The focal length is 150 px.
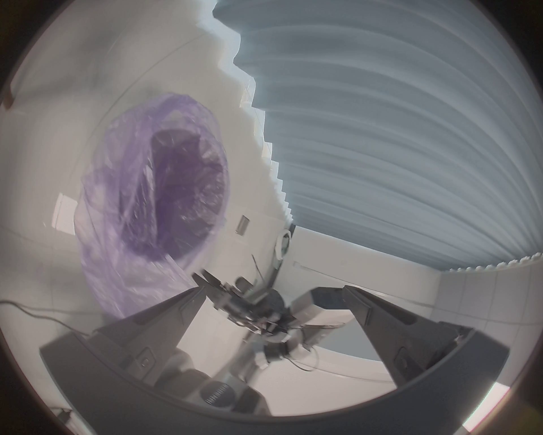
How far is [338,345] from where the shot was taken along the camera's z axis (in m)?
1.500

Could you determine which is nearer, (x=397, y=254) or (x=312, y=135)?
(x=312, y=135)

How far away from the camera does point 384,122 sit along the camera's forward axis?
1.239 ft

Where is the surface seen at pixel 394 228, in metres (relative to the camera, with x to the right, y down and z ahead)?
(1.075, 0.093, 1.036)

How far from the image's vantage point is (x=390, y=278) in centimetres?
156.2

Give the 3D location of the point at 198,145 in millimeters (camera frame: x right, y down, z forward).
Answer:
(-115, -116, 205)

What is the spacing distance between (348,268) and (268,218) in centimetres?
140.4

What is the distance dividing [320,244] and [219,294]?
1.907 meters

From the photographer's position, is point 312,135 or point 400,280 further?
point 400,280

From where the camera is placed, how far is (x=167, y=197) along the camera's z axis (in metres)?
0.202

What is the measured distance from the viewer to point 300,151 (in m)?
0.757

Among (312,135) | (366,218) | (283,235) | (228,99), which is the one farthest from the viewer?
(283,235)

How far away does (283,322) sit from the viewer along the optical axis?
0.294 meters

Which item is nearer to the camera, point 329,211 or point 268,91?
point 268,91

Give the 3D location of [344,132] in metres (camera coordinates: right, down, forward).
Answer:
(0.313, -0.365, 0.532)

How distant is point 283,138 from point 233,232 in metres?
0.579

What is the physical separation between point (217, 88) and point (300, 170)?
0.693 meters

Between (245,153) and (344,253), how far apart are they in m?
1.842

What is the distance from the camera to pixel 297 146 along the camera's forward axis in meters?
0.722

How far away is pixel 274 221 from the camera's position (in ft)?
4.657

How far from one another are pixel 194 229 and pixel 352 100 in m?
0.629

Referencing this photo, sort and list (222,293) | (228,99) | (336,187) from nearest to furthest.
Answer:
(222,293) → (228,99) → (336,187)

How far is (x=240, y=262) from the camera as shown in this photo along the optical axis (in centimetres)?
100.7
